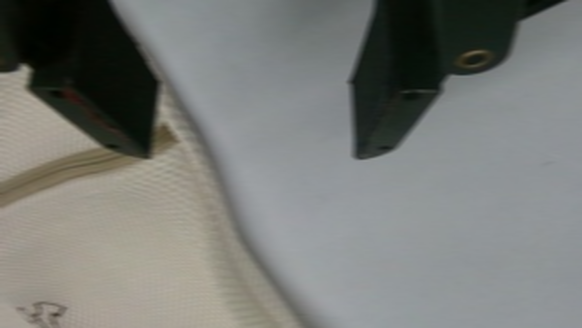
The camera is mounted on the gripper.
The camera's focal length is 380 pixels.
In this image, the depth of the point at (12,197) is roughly 21.4 centimeters.
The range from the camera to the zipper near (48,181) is 20.1 centimeters.
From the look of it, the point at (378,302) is 21.6 centimeters from the camera.
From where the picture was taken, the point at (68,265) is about 24.7 centimeters away.
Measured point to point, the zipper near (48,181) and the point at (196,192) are 8.6 centimeters apart.
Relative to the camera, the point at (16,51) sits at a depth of 6.4 centimeters.
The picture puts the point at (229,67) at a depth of 15.6 centimeters.
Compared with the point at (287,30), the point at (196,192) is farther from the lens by 3.7 centimeters.
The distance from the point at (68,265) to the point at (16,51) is 22.4 centimeters.
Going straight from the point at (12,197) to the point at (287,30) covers 18.5 centimeters.
